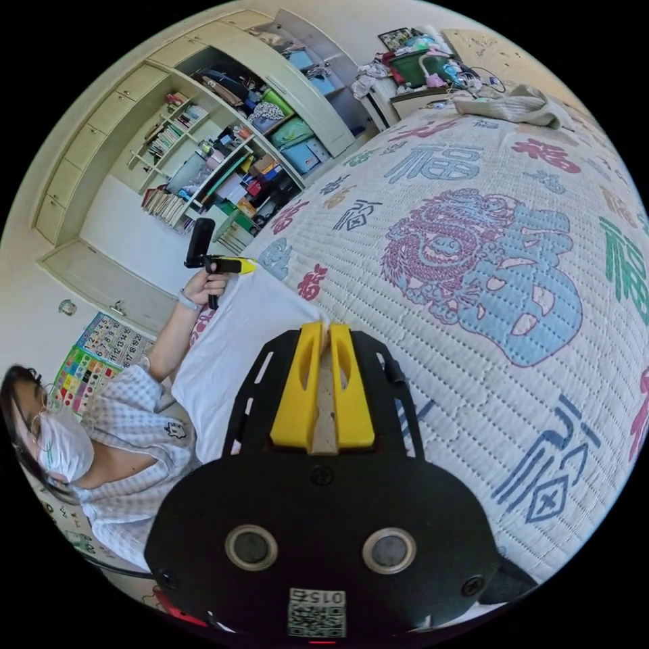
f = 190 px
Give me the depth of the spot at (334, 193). around 32.9 cm
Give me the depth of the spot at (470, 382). around 9.5 cm
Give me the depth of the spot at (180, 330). around 41.6 cm
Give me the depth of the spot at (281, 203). around 189.8 cm
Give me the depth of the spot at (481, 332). around 10.0 cm
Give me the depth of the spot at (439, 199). around 16.5 cm
